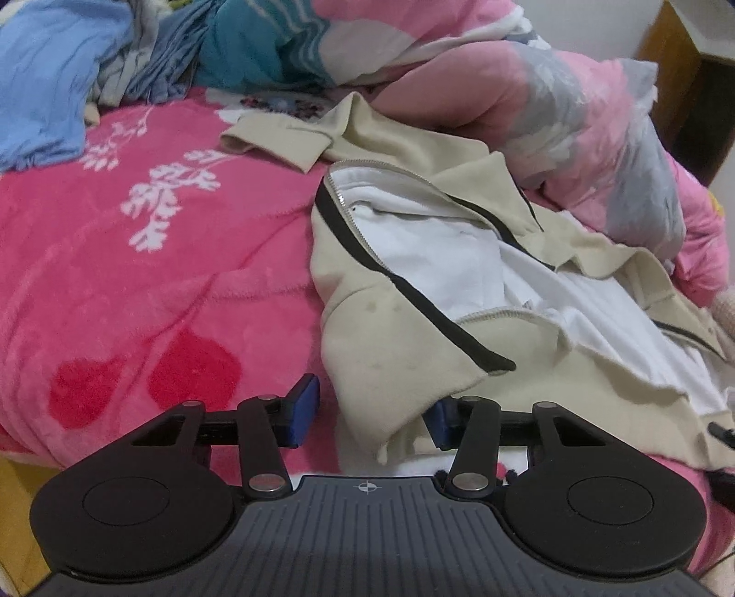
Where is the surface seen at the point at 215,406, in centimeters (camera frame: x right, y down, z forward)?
(-7.0, 4.7, 14.3)

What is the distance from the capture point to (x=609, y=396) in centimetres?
23.6

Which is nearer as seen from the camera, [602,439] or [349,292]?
[602,439]

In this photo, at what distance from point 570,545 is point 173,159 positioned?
0.363 m

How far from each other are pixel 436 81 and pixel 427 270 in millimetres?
292

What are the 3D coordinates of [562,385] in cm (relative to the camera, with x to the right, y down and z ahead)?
(14.4, 6.0, 22.2)

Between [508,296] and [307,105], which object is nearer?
[508,296]

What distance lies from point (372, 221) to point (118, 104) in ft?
1.218

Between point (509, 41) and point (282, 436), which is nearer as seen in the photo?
point (282, 436)

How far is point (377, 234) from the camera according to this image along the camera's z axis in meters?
0.273

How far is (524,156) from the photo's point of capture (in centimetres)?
45.4

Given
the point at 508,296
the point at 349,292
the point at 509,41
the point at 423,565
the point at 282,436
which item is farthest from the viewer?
the point at 509,41

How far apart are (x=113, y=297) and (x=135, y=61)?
382 mm

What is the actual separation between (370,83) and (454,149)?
158 millimetres

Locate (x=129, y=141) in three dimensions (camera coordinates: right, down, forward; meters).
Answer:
(-0.257, -0.175, 0.273)

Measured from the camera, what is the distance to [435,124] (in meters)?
0.456

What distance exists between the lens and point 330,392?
16.8 centimetres

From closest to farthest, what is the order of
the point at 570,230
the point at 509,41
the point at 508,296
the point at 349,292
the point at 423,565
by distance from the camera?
the point at 423,565 → the point at 349,292 → the point at 508,296 → the point at 509,41 → the point at 570,230

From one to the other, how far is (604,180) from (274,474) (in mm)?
695

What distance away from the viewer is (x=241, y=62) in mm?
372

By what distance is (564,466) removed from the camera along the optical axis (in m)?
0.060

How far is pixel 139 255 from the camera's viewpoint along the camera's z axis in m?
0.179

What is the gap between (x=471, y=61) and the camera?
0.345m
